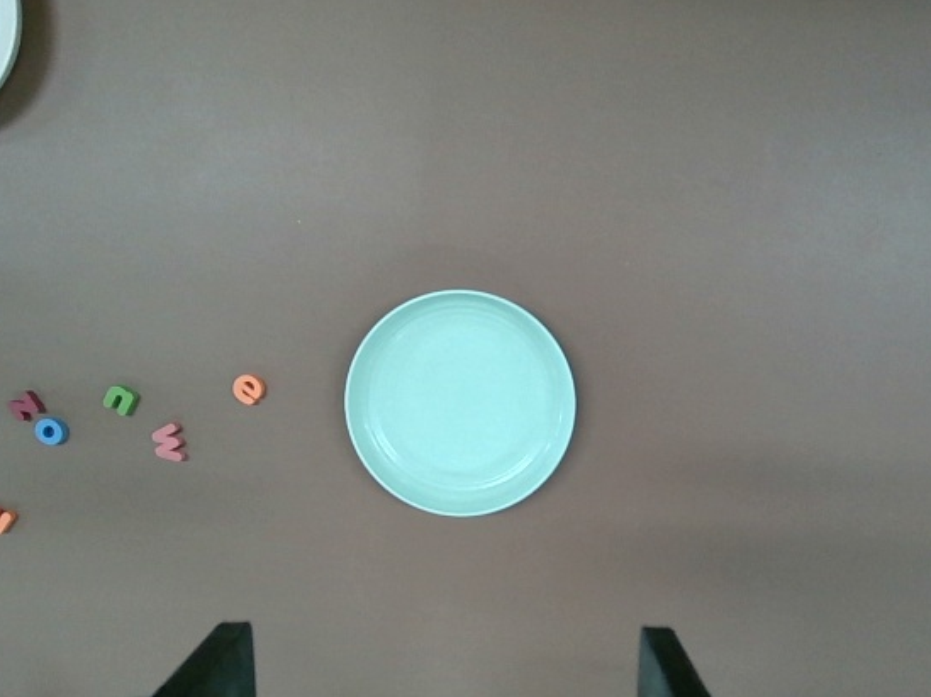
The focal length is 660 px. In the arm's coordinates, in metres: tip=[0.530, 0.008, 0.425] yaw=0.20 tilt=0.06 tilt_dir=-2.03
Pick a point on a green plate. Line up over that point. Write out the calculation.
Green plate: at (460, 402)
Going straight down, the gripper lands at: (497, 391)
Error right in the image ≈ -0.034 m
Error up in the image ≈ -0.011 m
Image right, in the arm's axes = (cos(yaw), sin(yaw)) = (cos(0.20), sin(0.20)) = (0.980, 0.199)
Image up, in the arm's axes = (-sin(yaw), cos(yaw)) = (-0.199, 0.980)
Move = error right · image right + error up · image up = -0.034 · (0.980, 0.199) + (-0.011) · (-0.199, 0.980) = (-0.031, -0.018) m
Target = tip + move = (0.530, 0.008) + (-0.031, -0.018) = (0.499, -0.010) m
Length of the move = √((-0.031)² + (-0.018)²) = 0.036 m
Lined up before moving (within 0.02 m)? 0.036 ≥ 0.02, so no
